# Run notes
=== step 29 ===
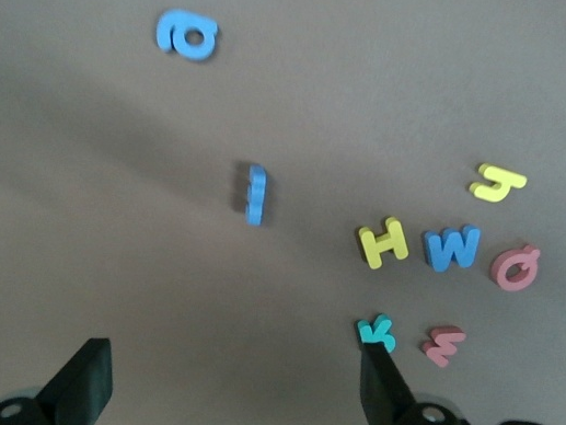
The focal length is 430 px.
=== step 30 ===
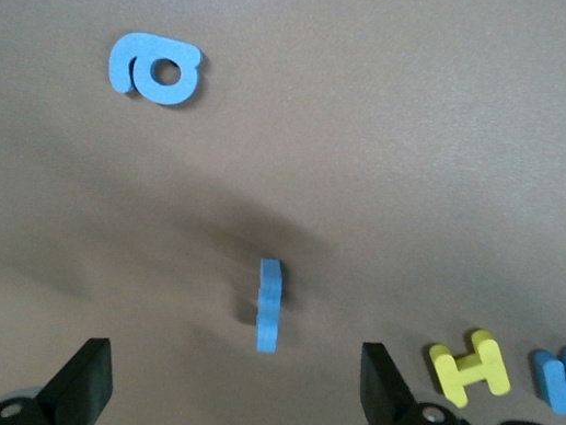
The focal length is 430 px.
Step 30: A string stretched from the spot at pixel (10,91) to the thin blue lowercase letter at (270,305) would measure 5.3 inches.
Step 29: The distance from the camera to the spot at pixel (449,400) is 15.2 inches.
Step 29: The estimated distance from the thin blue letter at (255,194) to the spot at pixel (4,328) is 8.5 inches.
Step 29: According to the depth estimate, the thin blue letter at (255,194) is 10.4 inches from the camera.
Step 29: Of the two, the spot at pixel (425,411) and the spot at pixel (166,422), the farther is the spot at pixel (166,422).
